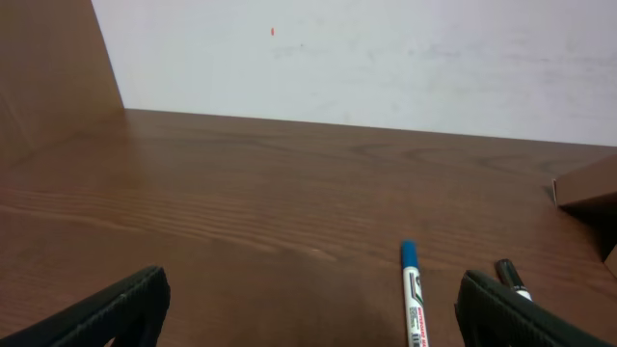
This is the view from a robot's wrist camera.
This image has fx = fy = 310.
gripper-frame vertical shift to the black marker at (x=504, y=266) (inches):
down: 5.6
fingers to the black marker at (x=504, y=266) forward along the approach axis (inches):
6.4
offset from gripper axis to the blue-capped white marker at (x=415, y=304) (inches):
right: 3.5; down: 5.5
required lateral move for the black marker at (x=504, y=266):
right
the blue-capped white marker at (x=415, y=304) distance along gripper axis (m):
0.116
